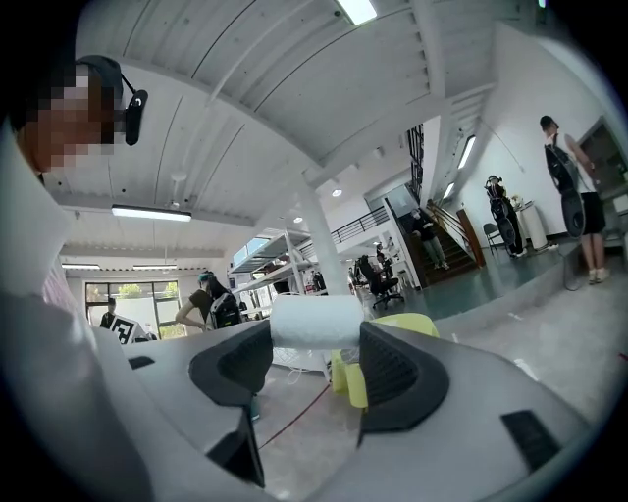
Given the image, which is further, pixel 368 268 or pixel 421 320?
pixel 368 268

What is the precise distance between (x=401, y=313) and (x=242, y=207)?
3469 mm

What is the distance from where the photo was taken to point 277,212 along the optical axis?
9.096ft

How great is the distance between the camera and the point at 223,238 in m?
3.538

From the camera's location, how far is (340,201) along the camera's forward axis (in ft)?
26.739

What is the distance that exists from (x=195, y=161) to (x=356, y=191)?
24.250ft

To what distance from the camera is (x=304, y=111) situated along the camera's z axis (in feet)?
4.367

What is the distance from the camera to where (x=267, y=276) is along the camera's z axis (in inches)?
79.38

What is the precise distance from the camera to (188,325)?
0.955 m

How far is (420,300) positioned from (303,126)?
3.297m

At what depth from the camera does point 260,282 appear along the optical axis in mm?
2318

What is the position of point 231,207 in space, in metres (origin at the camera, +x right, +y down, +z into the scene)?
(-1.654, -0.797, 2.549)

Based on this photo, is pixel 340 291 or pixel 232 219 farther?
pixel 232 219

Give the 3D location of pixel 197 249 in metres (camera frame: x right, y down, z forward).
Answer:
(-3.381, 0.023, 3.513)

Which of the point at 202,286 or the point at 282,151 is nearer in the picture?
the point at 202,286

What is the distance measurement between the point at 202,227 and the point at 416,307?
4.485 meters

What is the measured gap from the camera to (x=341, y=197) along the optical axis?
7.938 m
